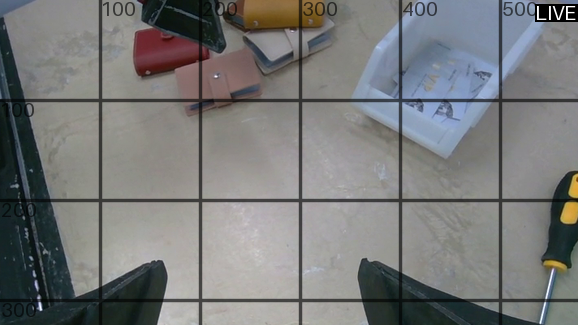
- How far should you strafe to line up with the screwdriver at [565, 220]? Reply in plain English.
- In the left-right direction, the screwdriver at [565, 220] is displaced from the claw by 27.7 centimeters right.
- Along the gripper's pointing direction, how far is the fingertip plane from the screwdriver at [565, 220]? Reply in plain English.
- The forward offset of the screwdriver at [565, 220] from the gripper's fingertips along the gripper's pointing direction is 13.0 centimeters.
